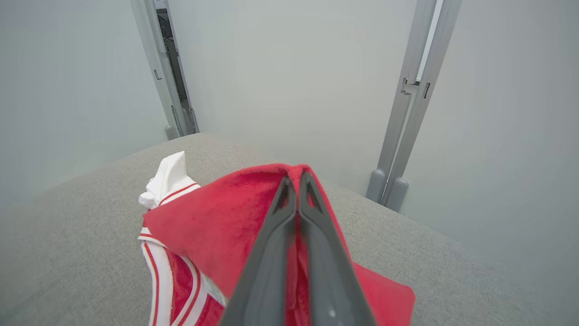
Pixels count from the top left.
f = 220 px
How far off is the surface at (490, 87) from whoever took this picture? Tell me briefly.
About 424 mm from the camera.
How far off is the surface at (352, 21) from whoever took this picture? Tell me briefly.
About 536 mm from the camera.
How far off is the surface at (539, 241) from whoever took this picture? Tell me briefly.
About 467 mm from the camera.
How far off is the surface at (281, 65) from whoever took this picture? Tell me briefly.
About 718 mm from the camera.
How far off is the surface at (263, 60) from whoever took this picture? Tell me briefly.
About 754 mm from the camera.
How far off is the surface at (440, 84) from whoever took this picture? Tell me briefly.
About 478 mm from the camera.
